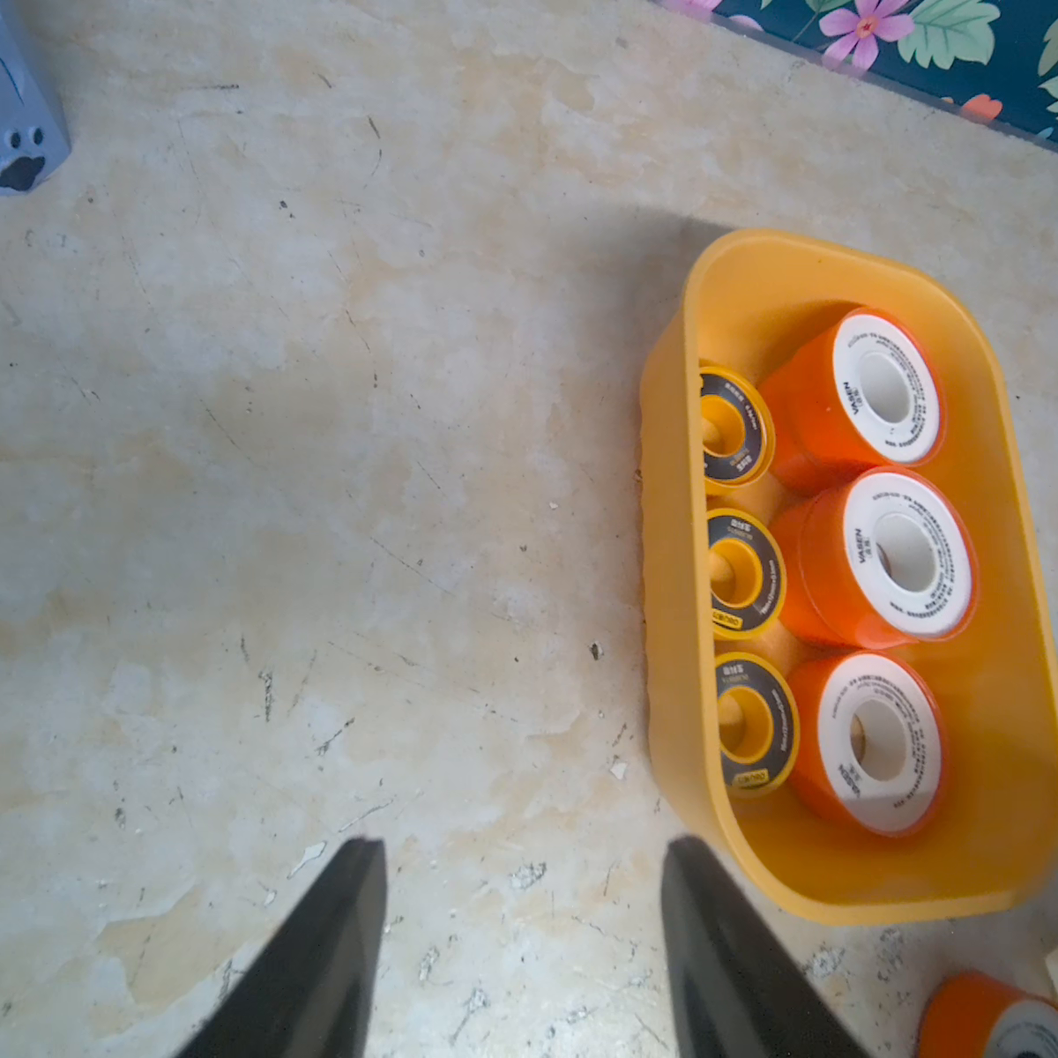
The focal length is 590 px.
Input: Tell me how wide the white-and-orange spool seen at (852, 398) is. Report lengths in m. A rough figure will do.
Output: 0.08 m.
